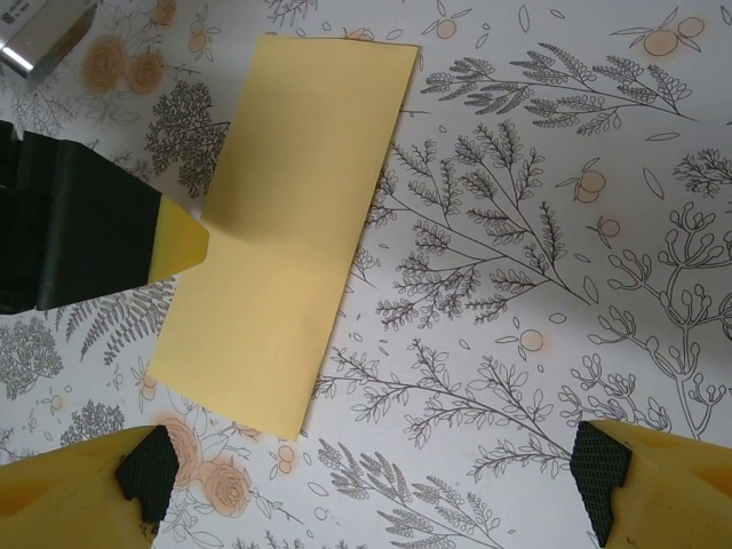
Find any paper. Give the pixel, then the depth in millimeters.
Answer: (x=291, y=229), 232 millimetres
